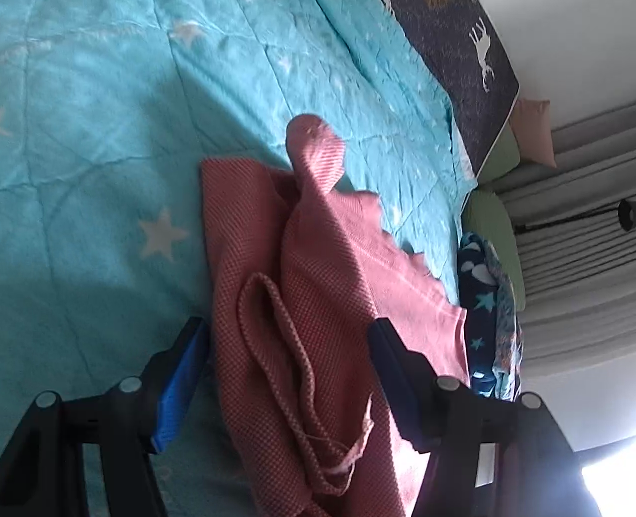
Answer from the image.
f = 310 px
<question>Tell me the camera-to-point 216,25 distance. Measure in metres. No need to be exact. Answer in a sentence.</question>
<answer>In this image, the depth of point 216,25 is roughly 0.17 metres.</answer>
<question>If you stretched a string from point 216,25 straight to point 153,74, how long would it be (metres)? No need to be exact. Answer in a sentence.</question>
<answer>Taking depth into account, point 216,25 and point 153,74 are 0.09 metres apart.</answer>
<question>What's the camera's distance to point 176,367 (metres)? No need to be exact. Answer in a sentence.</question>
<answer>The distance between the lens and point 176,367 is 0.08 metres.</answer>
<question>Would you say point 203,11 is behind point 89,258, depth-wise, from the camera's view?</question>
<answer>Yes.</answer>
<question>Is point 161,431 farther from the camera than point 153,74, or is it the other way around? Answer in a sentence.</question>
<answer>Given point 161,431 and point 153,74, the farther one from the lens is point 153,74.</answer>
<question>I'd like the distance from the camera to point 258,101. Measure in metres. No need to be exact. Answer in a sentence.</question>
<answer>Relative to the camera, point 258,101 sits at a depth of 0.19 metres.</answer>
